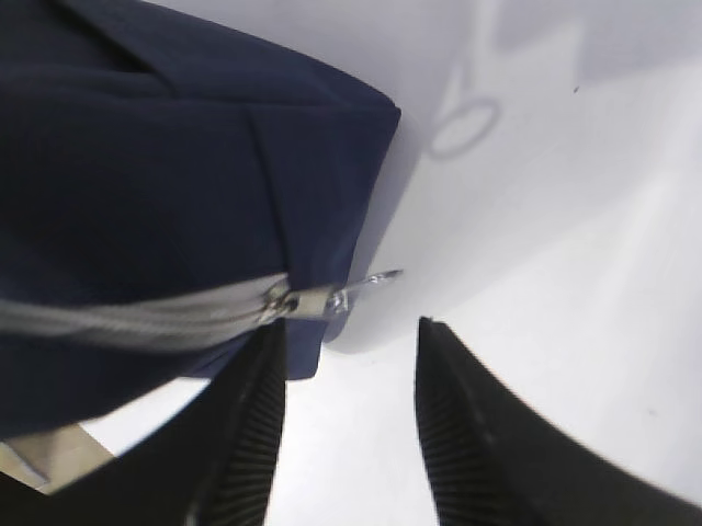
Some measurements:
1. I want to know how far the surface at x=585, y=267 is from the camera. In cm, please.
21.2cm
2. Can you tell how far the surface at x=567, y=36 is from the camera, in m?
0.205m
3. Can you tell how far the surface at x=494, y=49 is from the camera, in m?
0.219m
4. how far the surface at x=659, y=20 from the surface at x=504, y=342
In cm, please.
13.5cm
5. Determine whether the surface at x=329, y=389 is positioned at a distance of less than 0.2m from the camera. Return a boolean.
False
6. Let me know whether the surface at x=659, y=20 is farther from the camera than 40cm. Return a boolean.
False
